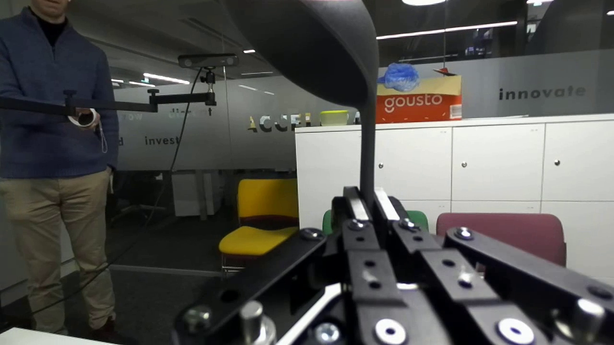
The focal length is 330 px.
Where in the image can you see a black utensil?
(331, 53)

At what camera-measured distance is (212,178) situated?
3.843 meters

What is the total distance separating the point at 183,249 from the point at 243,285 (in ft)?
11.181

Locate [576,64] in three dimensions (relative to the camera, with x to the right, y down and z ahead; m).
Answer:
(1.593, -0.623, 1.909)

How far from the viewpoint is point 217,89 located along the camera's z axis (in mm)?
2421

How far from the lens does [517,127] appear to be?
5.004 feet

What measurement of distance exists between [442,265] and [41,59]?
1865 mm

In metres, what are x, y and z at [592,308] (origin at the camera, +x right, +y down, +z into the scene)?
(0.071, 0.033, 0.080)

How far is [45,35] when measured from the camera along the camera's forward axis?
148.9cm

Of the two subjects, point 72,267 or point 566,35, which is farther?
point 72,267

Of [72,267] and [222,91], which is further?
[72,267]

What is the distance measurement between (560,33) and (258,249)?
2271 mm

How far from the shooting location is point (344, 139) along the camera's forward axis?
5.555ft

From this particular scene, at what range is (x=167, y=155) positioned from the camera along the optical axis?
263.3cm

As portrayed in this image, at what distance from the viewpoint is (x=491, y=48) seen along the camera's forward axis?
225.5 centimetres

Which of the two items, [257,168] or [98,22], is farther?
[98,22]

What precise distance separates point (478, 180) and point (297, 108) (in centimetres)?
121.9

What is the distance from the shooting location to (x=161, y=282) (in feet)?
8.360
